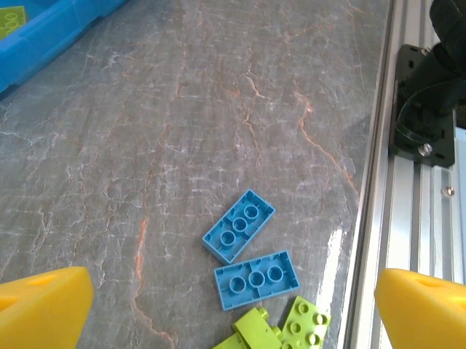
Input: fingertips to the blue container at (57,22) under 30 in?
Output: Yep.
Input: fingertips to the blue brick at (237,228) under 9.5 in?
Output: Yep.
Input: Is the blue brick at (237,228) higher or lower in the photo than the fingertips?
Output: Higher.
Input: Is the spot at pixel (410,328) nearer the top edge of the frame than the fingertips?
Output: Nope.
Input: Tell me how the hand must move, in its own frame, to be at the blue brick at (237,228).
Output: 0.1 in right / 3.3 in down / 5.6 in forward.
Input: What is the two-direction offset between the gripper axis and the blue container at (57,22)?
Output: 7.9 in left / 3.5 in up.
